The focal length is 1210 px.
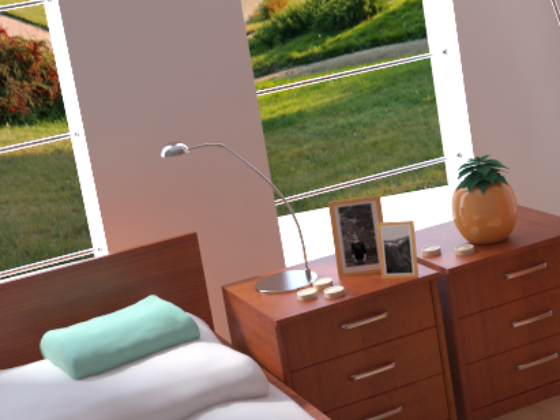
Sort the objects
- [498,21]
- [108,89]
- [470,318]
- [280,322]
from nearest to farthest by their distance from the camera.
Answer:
[280,322], [470,318], [108,89], [498,21]

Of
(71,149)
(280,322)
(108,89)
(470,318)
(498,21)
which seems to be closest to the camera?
(280,322)

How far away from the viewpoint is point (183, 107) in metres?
3.39

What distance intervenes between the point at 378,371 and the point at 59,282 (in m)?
0.83

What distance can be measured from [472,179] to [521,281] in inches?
11.4

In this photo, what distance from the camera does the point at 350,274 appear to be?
305 cm

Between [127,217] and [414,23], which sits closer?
[127,217]

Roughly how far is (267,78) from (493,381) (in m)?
2.70

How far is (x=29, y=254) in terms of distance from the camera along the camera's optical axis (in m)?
5.41

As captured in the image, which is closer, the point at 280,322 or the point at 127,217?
the point at 280,322

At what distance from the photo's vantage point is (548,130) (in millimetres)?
3878

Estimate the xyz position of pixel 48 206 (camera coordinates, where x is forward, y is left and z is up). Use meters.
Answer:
(5.40, 1.03, 0.02)

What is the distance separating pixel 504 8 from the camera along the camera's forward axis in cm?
374

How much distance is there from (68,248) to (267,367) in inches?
106

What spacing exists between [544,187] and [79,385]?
1.83 metres

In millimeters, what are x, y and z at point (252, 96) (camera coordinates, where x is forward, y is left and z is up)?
(3468, 78, 328)

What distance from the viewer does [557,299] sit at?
3138mm

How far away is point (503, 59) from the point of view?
3771 mm

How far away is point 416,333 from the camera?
2.99 meters

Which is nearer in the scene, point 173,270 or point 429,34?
point 173,270

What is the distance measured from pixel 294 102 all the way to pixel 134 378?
299 cm

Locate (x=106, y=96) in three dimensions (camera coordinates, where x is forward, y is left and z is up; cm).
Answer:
(331, 47, 31)

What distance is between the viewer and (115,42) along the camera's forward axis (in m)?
3.29
